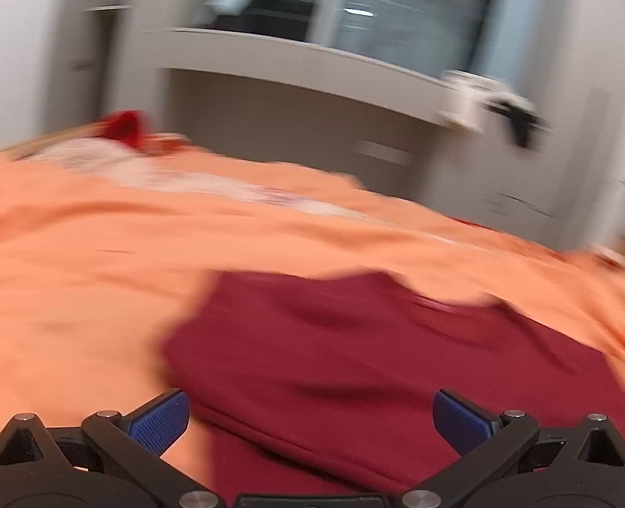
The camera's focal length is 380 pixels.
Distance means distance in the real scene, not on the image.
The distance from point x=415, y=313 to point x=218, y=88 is 207.1 centimetres.
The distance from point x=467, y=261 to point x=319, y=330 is 33.5 centimetres.
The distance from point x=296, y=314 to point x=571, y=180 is 192.2 centimetres.
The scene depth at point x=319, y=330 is 29.3 centimetres.
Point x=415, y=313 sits 34.4 centimetres from the camera.
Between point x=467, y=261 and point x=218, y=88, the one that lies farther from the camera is point x=218, y=88.
